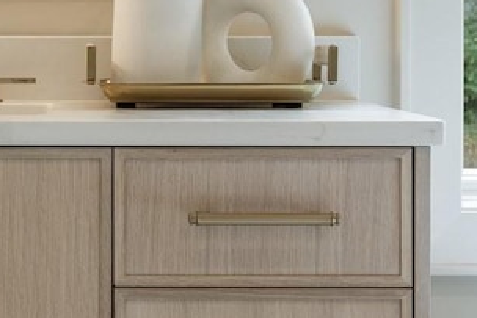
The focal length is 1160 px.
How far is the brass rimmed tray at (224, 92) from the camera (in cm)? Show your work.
Endpoints: (102, 92), (317, 94)
Actual span ≈ 31.3 cm
Span in pixels = √((317 − 102)² + (94 − 92)²) = 215 px
Distance from the camera = focal length × actual span ÷ span in pixels = 1160 × 31.3 ÷ 215 = 168.9 cm
